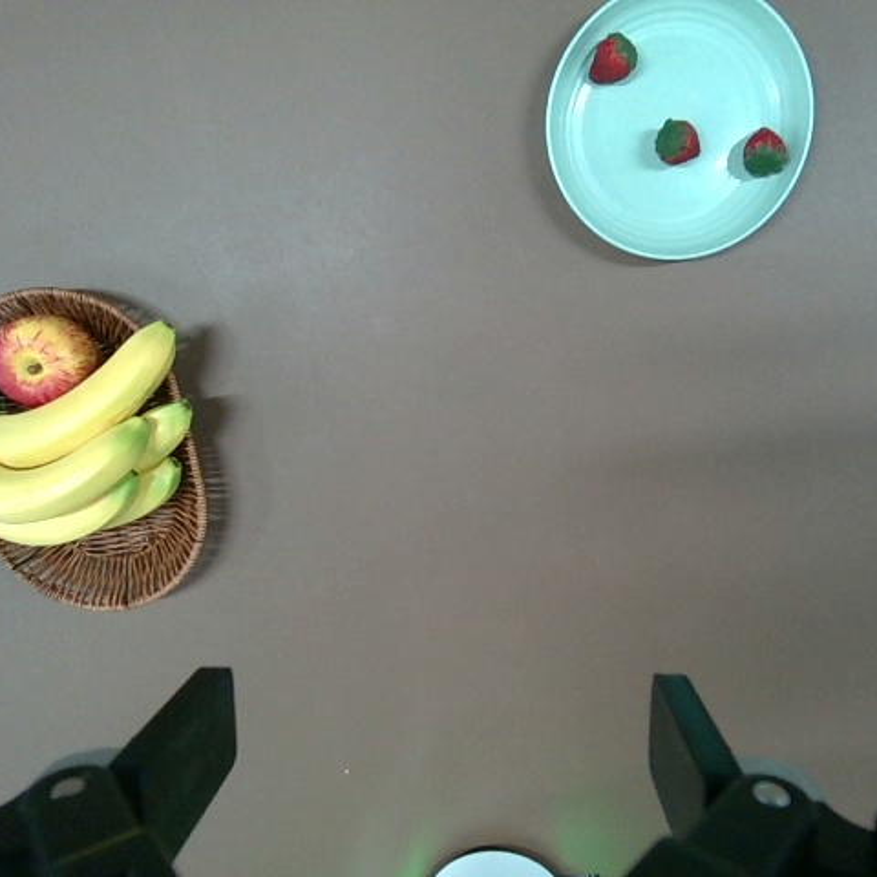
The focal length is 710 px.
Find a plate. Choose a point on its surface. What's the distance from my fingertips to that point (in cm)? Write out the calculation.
Where the fingertips would meet: pixel (443, 714), depth ≈ 16.4 cm
Plate: pixel (720, 63), depth ≈ 53.3 cm
Forward = object depth − fingertip depth = 53.3 − 16.4 = 36.9 cm
Right of the fingertips ≈ 18.7 cm
Down from the fingertips ≈ -35.3 cm
Total distance = √(forward² + right² + down²) = √(36.9² + 18.7² + (-35.3)²) = 54.4 cm
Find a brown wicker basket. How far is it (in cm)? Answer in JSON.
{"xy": [123, 567], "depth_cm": 63.0}
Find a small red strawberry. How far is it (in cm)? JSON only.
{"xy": [614, 63], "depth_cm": 51.3}
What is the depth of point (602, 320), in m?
0.582
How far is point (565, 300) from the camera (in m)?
0.579
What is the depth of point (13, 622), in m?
0.662
